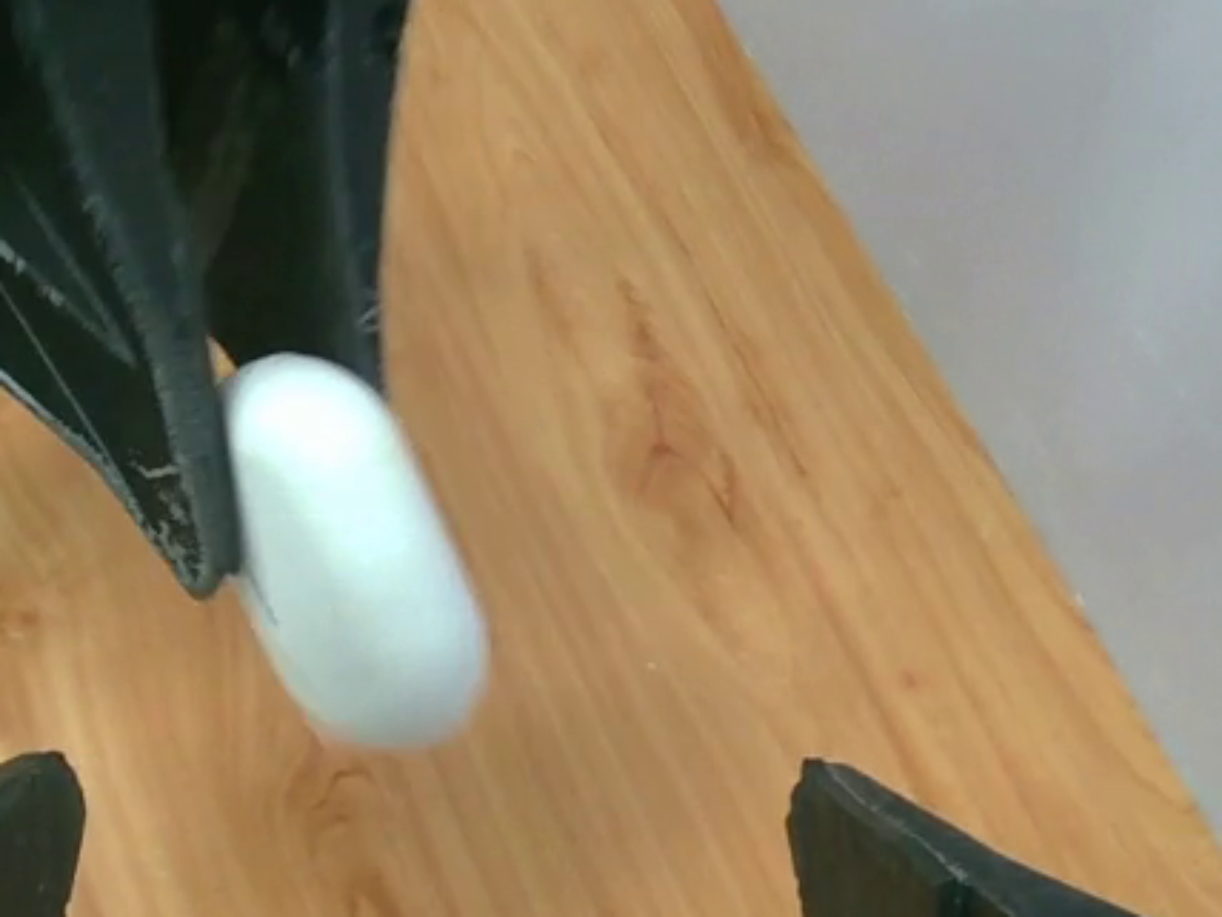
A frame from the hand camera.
camera-to-white earbud located at (352, 572) distance:
0.184 m.
the white earbud located at (352, 572) width (real):
0.036 m.
the white earbud located at (352, 572) end-to-end length:
0.065 m.
